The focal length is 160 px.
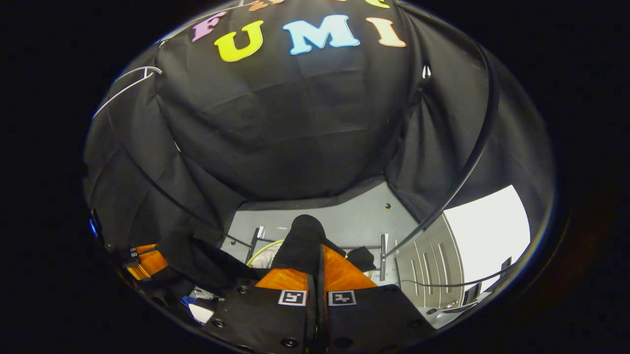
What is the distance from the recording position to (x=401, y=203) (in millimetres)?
1151

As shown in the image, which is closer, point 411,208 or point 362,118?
point 362,118

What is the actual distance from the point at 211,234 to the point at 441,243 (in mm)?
1321

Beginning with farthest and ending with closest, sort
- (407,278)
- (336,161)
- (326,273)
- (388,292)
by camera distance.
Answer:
(336,161)
(407,278)
(326,273)
(388,292)

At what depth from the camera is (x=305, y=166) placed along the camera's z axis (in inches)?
39.99

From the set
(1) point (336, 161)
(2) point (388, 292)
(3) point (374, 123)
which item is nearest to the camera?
(2) point (388, 292)

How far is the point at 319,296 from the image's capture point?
6.8 centimetres

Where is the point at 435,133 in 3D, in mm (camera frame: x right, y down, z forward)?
(802, -361, 790)

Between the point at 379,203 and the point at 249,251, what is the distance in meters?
1.055

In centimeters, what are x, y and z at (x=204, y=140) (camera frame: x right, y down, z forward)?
(-64.1, -26.0, 71.1)

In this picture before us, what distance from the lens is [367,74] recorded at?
593 millimetres

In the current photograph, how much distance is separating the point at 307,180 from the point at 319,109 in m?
0.553

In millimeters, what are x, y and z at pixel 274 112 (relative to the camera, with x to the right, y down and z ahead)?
(-212, -397, 716)

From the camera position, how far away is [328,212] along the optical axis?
45.45 inches

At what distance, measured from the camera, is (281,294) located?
0.065 m

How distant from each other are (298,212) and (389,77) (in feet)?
3.833

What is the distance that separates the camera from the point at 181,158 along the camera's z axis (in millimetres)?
716

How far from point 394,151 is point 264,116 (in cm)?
100.6

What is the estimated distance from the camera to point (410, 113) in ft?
2.891

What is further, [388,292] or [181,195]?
[181,195]

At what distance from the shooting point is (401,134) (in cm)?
105.5

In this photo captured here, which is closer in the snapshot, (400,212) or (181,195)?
(181,195)

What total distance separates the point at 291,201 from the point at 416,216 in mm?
1002
